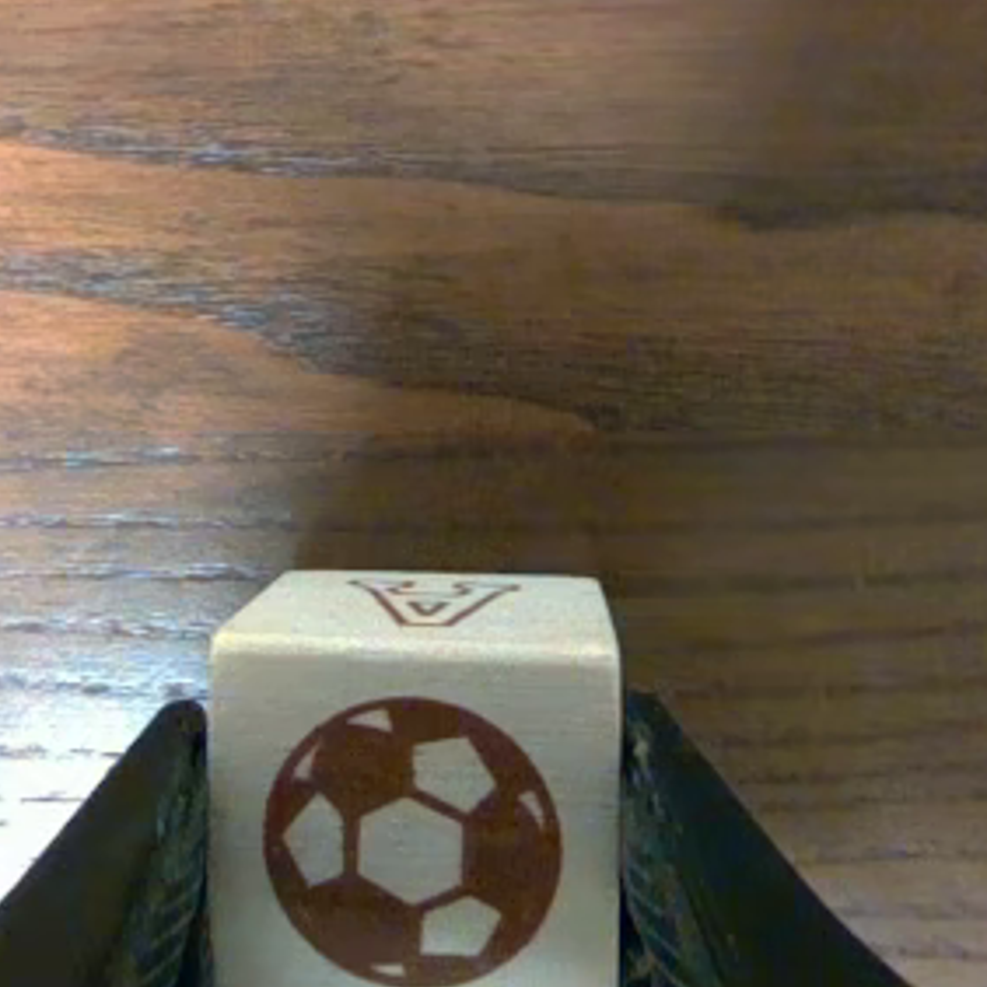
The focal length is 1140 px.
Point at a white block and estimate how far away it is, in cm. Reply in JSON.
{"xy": [414, 701], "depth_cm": 8.2}
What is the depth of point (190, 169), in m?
0.116
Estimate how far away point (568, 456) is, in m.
0.111
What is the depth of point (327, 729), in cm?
8.3
